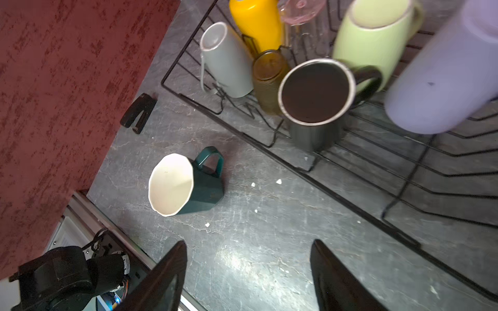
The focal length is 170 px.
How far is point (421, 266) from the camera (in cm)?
21.5
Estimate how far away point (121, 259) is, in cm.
36.1
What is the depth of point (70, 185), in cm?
51.6
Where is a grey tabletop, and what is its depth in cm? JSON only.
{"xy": [269, 223], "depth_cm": 29.5}
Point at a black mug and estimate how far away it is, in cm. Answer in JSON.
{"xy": [315, 91], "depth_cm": 19.5}
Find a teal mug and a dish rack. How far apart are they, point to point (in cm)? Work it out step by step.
Teal mug: pixel (193, 185), depth ≈ 23.6 cm
Dish rack: pixel (348, 196), depth ≈ 26.3 cm
Offset across the image ≈ 22.5 cm
Depth offset = 26.3 - 23.6 = 2.7 cm
Straight-line distance = √(offset across the image² + depth offset²) = √(22.5² + 2.7²) = 22.7 cm
